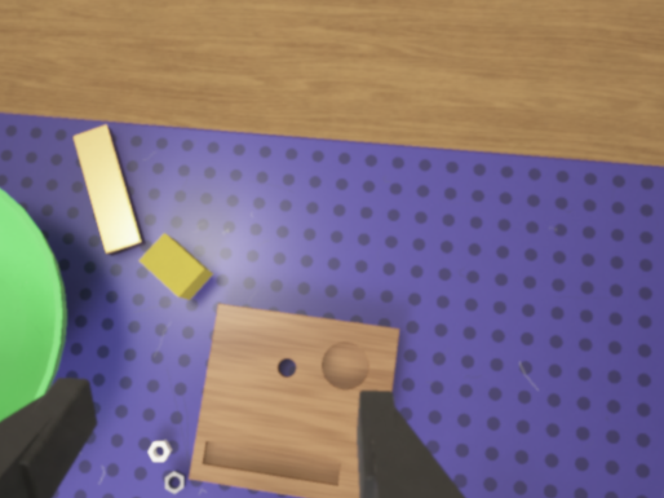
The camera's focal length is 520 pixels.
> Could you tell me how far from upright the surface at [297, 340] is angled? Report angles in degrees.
90
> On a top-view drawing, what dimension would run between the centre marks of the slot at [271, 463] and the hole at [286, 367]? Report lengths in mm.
49
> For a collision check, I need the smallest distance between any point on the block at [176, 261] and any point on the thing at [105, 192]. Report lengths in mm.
11
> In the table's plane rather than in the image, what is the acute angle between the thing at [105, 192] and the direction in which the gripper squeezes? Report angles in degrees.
69
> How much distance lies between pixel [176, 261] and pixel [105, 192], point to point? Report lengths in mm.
63
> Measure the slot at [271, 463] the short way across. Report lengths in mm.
12
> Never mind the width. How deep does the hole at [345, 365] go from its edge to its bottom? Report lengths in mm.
4
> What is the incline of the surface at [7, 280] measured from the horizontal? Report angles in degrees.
7
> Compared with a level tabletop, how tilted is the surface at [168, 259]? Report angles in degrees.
0
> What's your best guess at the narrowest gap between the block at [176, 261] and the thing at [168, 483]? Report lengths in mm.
92
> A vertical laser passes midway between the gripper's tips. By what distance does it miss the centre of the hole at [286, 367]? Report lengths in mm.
8
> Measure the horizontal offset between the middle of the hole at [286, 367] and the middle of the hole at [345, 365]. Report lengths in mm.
31
